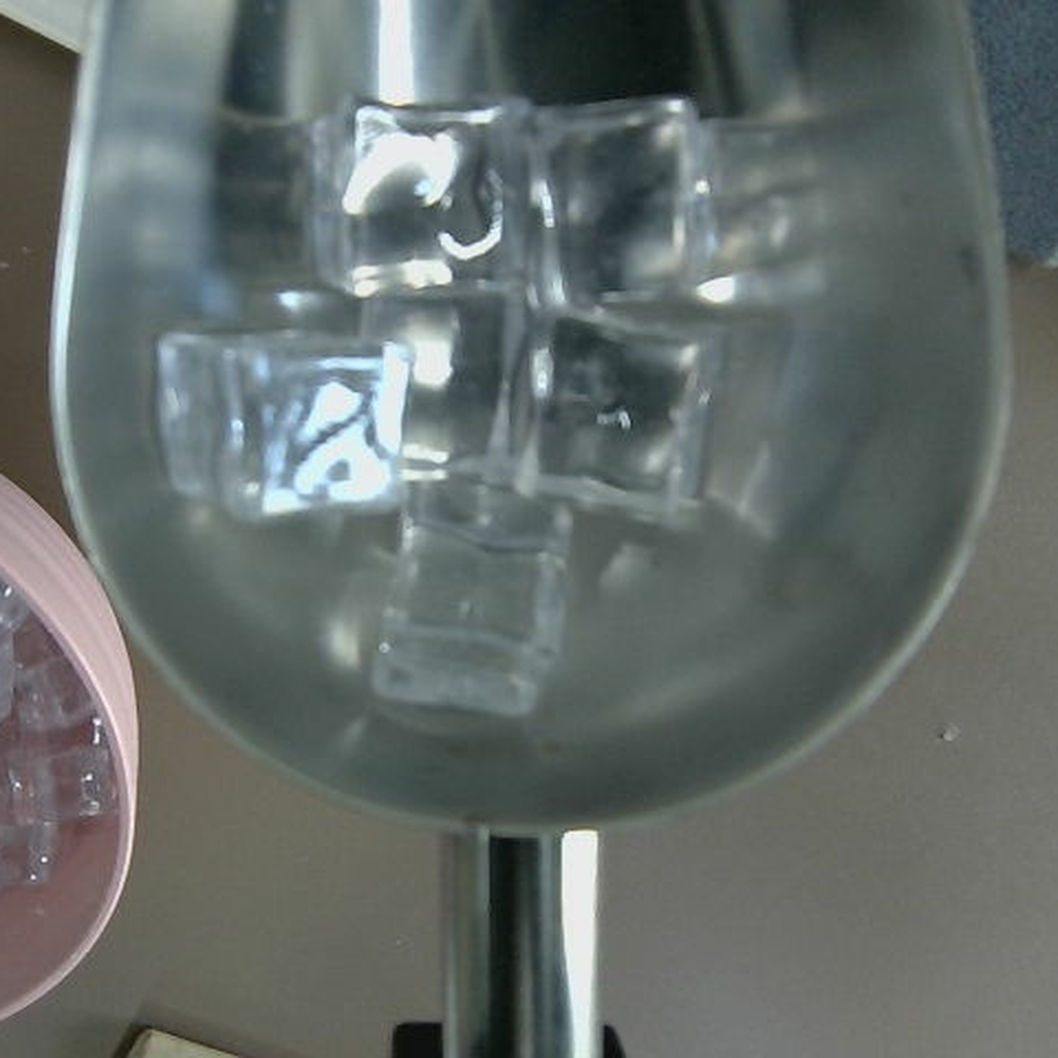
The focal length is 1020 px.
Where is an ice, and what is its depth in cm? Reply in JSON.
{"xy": [278, 424], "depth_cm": 10.4}
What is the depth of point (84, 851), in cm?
31.9
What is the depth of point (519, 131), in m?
0.104
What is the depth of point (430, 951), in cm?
41.8
